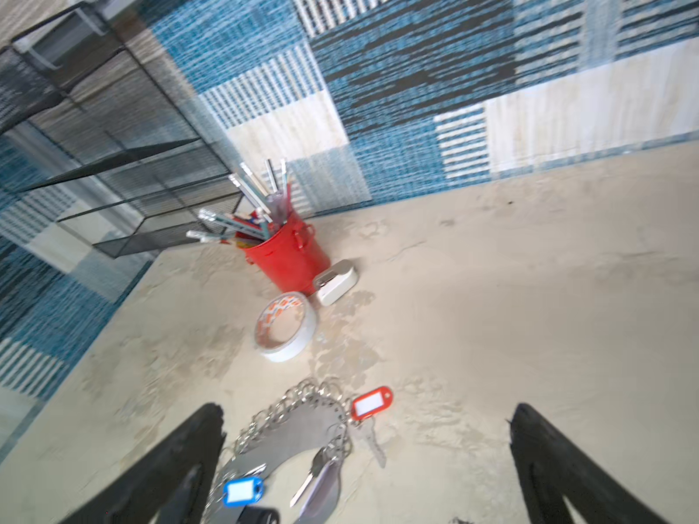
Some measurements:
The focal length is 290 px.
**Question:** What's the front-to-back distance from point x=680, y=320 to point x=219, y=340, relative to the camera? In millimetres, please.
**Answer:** approx. 243 mm

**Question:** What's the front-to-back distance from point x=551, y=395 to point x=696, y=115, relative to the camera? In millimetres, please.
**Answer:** approx. 90 mm

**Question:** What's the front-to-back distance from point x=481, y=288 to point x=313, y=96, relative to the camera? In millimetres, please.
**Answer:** approx. 109 mm

